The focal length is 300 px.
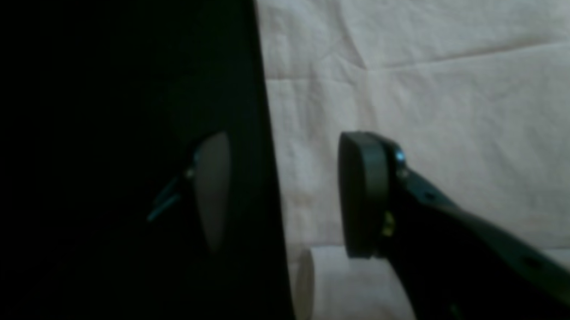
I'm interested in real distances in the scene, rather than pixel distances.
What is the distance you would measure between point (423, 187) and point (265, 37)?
155 mm

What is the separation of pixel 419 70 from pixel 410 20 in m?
0.04

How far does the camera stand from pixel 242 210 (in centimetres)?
18.3

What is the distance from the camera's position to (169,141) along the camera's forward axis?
0.19 meters

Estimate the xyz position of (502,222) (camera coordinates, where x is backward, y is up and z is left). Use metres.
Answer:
(-0.182, -0.039, -0.137)

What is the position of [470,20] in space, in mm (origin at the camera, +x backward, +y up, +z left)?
(-201, 96, -127)

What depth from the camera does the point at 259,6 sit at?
0.20m

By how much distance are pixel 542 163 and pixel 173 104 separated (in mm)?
241

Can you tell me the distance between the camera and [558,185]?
185 millimetres

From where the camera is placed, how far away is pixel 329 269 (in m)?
0.18

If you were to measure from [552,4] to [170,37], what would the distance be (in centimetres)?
26.6

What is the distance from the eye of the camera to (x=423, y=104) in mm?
192

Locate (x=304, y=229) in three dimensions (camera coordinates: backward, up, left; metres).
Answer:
(-0.181, -0.043, -0.012)

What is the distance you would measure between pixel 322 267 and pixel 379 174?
0.355 feet

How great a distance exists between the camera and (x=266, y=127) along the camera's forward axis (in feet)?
0.62

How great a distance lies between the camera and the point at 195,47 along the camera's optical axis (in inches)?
7.76

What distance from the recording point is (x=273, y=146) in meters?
0.19

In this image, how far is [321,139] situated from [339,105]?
0.083 ft
